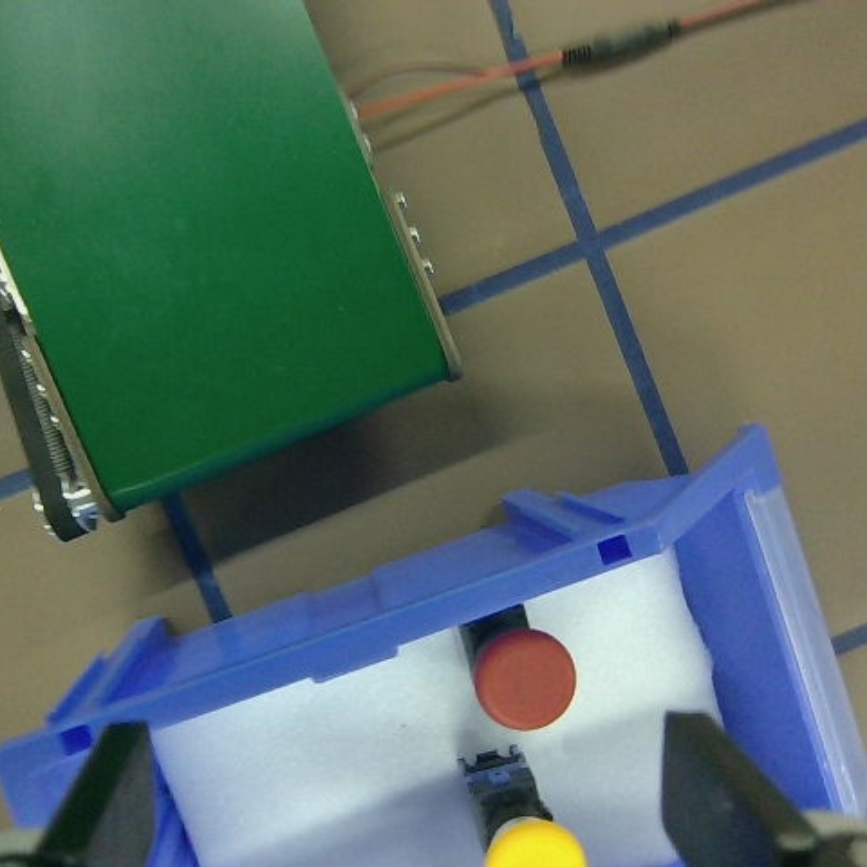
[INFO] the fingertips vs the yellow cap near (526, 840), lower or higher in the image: higher
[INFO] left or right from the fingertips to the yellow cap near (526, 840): right
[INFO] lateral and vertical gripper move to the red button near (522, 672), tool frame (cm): 6 to the right, 6 down
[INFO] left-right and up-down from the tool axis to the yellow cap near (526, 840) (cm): 6 to the right, 12 down
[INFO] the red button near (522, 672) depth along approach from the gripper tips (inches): 7
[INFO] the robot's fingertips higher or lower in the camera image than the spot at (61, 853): higher
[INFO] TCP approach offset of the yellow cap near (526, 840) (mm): 159
